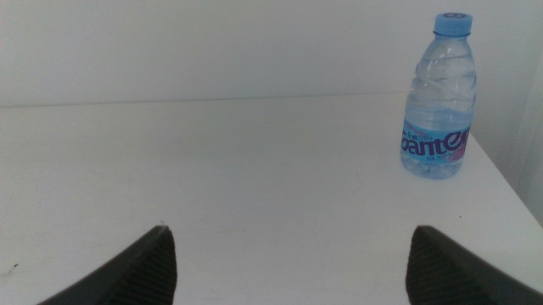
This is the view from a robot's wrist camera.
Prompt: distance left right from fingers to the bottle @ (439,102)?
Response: Right by 154mm.

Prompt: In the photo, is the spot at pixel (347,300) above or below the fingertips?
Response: Below.

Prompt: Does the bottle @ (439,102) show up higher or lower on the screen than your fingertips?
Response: Higher.

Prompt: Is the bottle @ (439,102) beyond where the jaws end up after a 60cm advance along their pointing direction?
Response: No.

